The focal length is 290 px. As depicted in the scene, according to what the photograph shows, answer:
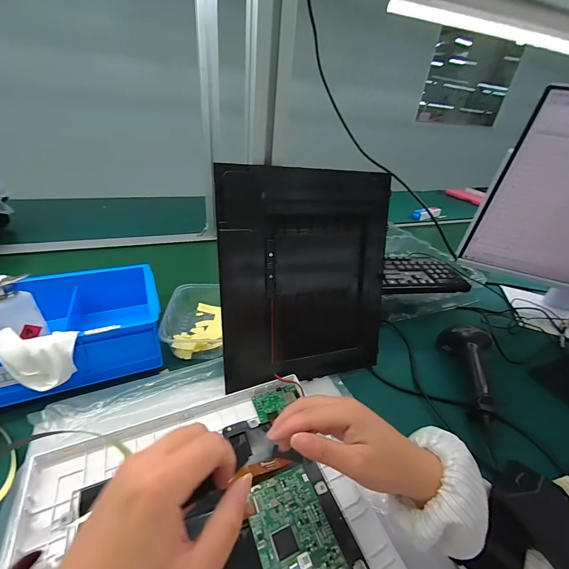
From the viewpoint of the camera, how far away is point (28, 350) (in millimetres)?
333

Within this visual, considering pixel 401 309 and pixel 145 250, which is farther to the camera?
pixel 145 250

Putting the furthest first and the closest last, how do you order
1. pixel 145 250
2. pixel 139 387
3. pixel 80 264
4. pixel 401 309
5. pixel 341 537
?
pixel 145 250 > pixel 80 264 > pixel 401 309 > pixel 139 387 > pixel 341 537

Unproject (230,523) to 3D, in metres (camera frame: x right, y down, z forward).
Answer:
(-0.029, 0.125, 0.153)

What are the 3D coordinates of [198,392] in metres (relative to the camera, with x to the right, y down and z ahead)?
(-0.117, 0.147, 0.399)

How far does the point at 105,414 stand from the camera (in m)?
0.344

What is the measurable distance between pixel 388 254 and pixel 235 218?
2.077 ft

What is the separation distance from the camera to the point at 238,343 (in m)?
0.382

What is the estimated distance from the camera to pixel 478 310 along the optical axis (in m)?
0.671

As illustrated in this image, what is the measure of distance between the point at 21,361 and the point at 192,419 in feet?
0.669

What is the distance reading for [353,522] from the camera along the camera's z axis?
0.963 feet

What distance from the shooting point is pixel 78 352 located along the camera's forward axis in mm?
370

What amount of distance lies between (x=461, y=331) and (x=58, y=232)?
3.692 ft

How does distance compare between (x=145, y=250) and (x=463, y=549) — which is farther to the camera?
(x=145, y=250)

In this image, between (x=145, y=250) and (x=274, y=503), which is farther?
(x=145, y=250)

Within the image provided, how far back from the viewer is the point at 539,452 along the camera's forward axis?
388mm

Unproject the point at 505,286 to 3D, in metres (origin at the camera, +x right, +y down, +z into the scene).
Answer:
(0.591, 0.006, 0.780)

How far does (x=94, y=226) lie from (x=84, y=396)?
827 mm

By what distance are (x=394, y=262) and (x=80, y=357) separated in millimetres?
578

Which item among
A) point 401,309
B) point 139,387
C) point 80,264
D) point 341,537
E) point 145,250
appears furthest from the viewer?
point 145,250

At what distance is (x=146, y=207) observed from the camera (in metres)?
1.097

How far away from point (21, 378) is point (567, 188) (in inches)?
38.23

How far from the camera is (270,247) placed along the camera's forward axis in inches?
14.39
